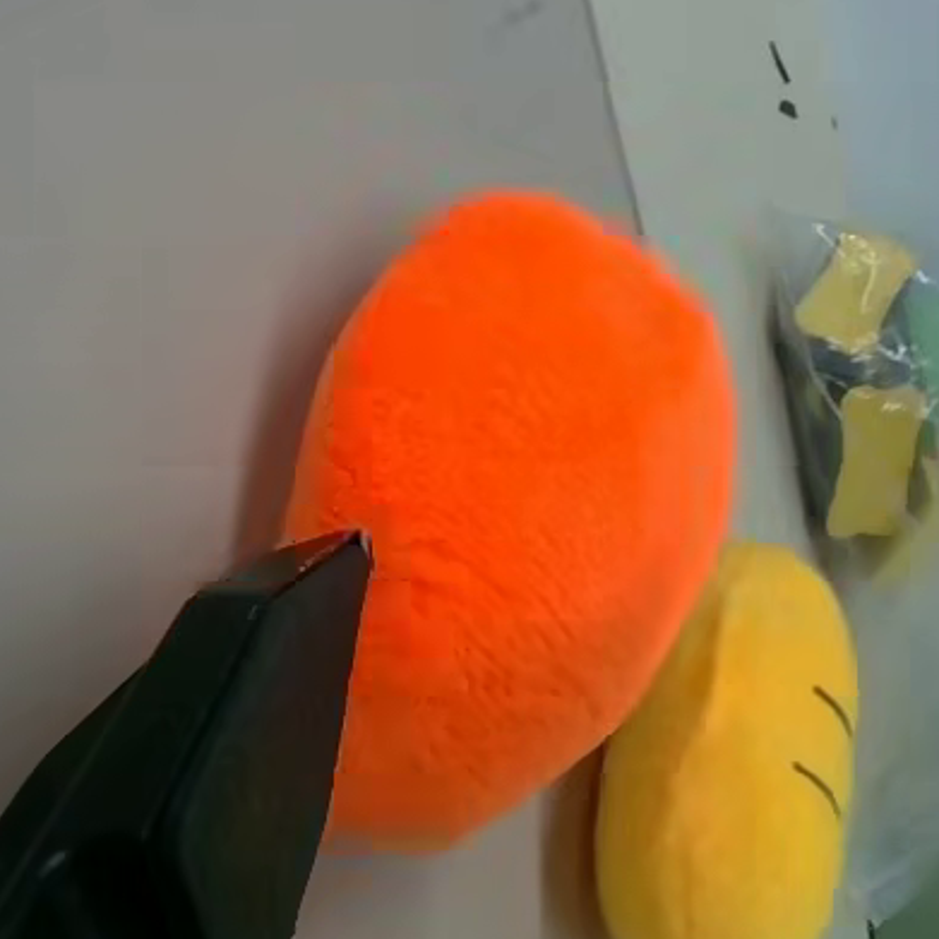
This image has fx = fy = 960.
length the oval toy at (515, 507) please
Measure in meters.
0.094 meters

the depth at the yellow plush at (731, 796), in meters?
0.181 meters

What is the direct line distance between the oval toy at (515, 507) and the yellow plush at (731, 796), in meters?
0.089 meters

